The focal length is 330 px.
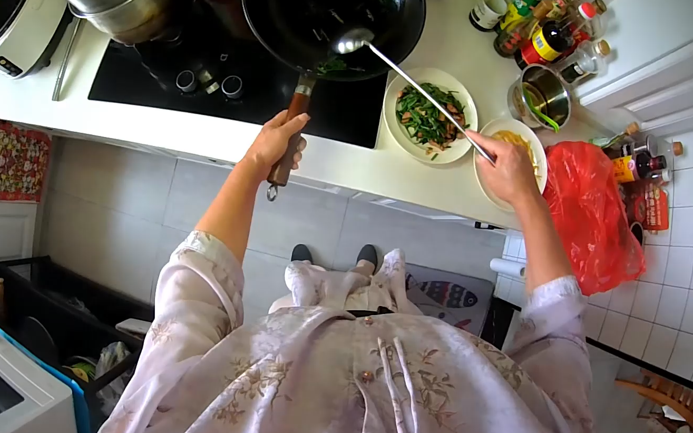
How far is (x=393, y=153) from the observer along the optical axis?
0.64 metres

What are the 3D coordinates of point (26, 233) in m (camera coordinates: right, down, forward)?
(-1.706, 0.118, 1.102)

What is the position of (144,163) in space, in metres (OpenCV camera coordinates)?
(-0.956, -0.251, 1.318)

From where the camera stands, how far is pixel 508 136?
2.178 ft

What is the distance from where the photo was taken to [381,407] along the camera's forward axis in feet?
0.79

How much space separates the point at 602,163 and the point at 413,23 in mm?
507

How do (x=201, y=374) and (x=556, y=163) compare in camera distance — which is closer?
(x=201, y=374)

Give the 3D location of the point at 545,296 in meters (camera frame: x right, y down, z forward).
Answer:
(0.266, 0.106, 0.361)

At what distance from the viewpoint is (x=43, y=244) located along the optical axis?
52.03 inches

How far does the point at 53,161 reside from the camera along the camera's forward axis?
1332 millimetres

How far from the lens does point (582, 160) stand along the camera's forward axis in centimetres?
59.2

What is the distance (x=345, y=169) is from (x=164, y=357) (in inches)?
19.37

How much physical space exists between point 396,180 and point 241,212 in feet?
1.12

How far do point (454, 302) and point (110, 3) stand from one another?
160.8 cm

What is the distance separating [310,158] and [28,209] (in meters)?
1.69

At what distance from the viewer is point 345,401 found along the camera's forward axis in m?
0.25

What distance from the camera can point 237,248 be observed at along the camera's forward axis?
421 millimetres

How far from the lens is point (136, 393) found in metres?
0.20

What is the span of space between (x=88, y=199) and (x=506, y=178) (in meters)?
1.87

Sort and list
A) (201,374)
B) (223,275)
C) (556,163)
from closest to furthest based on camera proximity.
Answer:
(201,374) < (223,275) < (556,163)

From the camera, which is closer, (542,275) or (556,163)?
(542,275)

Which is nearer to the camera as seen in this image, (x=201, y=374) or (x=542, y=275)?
(x=201, y=374)

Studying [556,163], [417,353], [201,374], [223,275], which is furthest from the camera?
[556,163]
